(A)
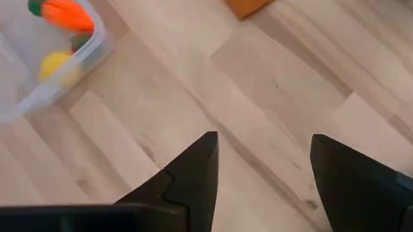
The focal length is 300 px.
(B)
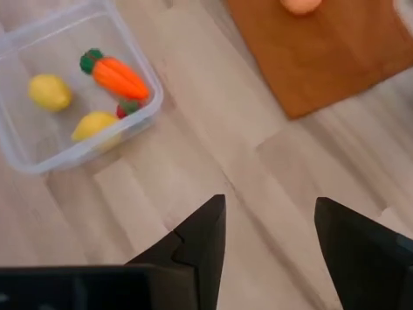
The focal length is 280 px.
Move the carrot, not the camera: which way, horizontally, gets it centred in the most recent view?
right

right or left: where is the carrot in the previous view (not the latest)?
left

